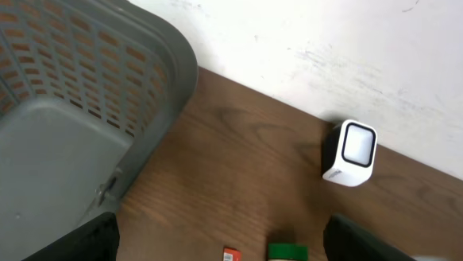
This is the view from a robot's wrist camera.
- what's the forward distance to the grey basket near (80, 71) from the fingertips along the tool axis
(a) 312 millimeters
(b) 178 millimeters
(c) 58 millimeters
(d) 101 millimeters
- a
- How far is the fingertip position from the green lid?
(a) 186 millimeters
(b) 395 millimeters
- b
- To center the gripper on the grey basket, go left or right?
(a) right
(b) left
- b
